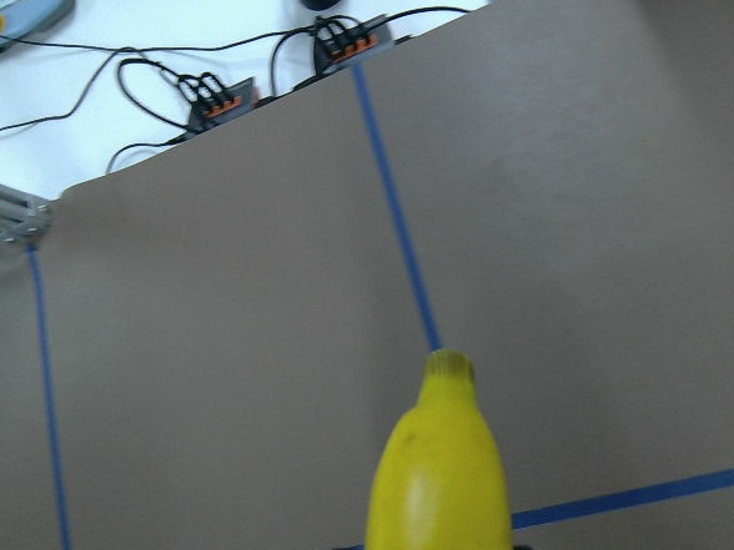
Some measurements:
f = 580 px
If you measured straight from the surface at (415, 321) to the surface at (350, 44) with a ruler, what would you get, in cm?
31.9 centimeters
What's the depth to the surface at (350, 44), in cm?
60.0 centimeters
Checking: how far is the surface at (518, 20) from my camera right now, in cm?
47.0 centimeters
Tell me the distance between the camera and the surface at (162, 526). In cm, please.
50.7 centimeters
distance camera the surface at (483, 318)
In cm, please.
43.7 centimeters
